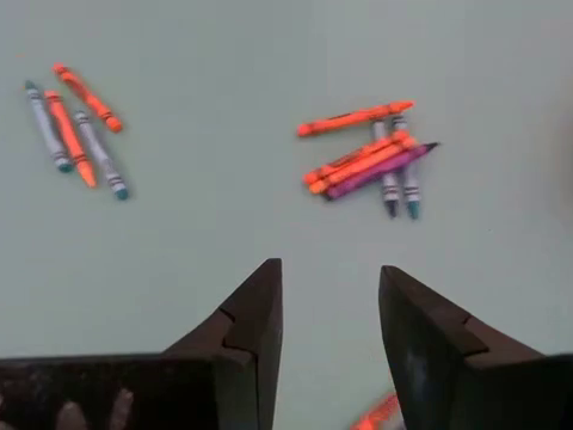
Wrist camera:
**Suppose you tipped the photo onto its side so its top edge faced right. Which of the purple crayon seen at column 402, row 159 or the orange-red crayon seen at column 68, row 77 would sit nearer the left edge?**
the purple crayon

**Using screen coordinates where y increases downward, is the dy needed to move a cursor from the orange-red crayon seen at column 68, row 77 to the purple crayon seen at column 402, row 159 negative or positive?**
positive

**Should a hand pushing the orange-red crayon seen at column 68, row 77 toward the gripper rest on its right side, camera's view?**
no

**To turn away from the orange-red crayon seen at column 68, row 77, should the wrist camera pan right or left?**
right

**If a marble started at the purple crayon seen at column 402, row 159 and rolled straight toward the right edge of the photo, would it cross the photo's centre line?**
no

